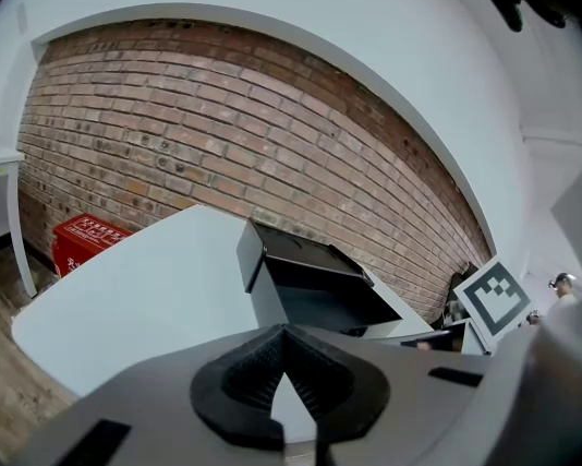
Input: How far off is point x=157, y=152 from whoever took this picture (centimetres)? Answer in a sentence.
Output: Relative to the camera, point x=157, y=152 sits at a depth of 45.8 cm.
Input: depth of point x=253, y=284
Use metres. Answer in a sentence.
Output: The estimated depth of point x=253, y=284 from the camera is 0.222 m.
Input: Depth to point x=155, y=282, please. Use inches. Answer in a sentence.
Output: The distance between the lens and point x=155, y=282 is 6.4 in.
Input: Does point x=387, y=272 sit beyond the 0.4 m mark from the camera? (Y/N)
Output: Y.
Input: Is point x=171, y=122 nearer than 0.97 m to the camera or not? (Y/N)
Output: Y.
